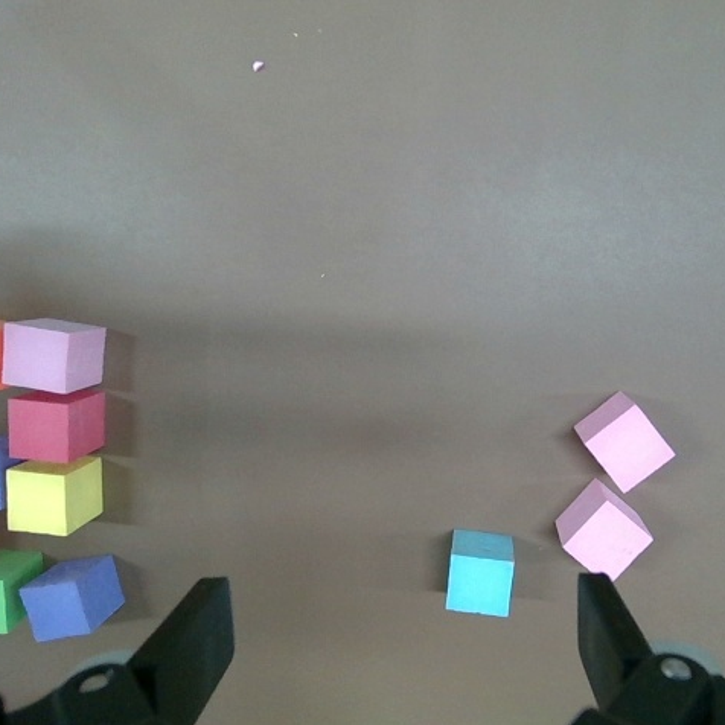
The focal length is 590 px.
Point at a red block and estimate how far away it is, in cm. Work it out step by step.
Pixel: (54, 427)
Edges: (56, 395), (56, 462)
Size in the image = 462 − 395 = 67 px
True size ≈ 6.5 cm
Distance = focal length × true size / size in the image = 590 × 6.5 / 67 = 57.2 cm
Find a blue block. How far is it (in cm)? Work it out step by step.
Pixel: (480, 562)
Edges: (476, 612), (485, 533)
Size in the image = √((485 − 476)² + (612 − 533)²) = 80 px
True size ≈ 7.6 cm
Distance = focal length × true size / size in the image = 590 × 7.6 / 80 = 56.0 cm
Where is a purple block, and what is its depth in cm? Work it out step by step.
Pixel: (54, 357)
Edges: (50, 391), (56, 320)
Size in the image = √((56 − 50)² + (391 − 320)²) = 71 px
True size ≈ 7.0 cm
Distance = focal length × true size / size in the image = 590 × 7.0 / 71 = 58.2 cm
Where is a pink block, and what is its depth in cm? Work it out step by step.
Pixel: (619, 434)
Edges: (598, 409), (649, 474)
Size in the image = √((649 − 598)² + (474 − 409)²) = 83 px
True size ≈ 7.6 cm
Distance = focal length × true size / size in the image = 590 × 7.6 / 83 = 54.0 cm
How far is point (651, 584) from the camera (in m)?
0.61
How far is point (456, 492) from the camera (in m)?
0.61
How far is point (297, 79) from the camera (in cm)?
55.3
